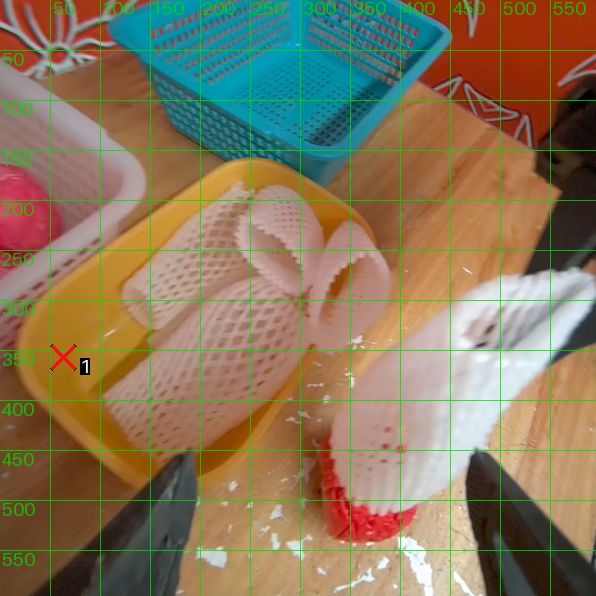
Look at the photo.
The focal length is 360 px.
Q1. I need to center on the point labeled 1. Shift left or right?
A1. left

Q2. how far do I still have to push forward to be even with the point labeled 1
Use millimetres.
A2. 130 mm

